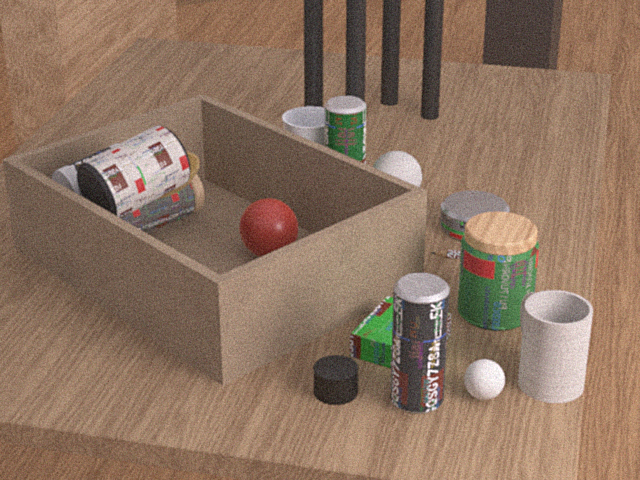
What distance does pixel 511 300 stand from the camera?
1.33m

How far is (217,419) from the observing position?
3.995ft

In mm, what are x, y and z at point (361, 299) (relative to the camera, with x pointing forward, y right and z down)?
(1377, 46, 66)

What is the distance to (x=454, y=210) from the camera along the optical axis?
5.039ft

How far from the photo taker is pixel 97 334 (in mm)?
1353

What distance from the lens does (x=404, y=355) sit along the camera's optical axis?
1193 millimetres

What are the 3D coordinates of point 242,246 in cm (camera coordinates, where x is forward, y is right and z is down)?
(152.2, -9.4, 0.8)

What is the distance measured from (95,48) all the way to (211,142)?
1510mm

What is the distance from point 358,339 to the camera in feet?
4.26

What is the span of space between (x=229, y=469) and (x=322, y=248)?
257mm

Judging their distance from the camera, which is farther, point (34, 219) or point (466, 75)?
point (466, 75)

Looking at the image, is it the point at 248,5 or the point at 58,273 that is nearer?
the point at 58,273

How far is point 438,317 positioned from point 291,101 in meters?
0.84

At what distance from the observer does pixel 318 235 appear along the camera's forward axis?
4.259ft

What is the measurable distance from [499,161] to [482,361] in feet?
1.86

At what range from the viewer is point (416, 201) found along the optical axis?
1.39 metres

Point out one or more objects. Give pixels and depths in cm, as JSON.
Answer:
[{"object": "jar", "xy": [496, 269], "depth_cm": 131.5}, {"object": "mug", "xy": [554, 345], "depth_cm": 120.9}]

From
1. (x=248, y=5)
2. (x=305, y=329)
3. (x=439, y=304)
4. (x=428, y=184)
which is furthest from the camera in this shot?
(x=248, y=5)
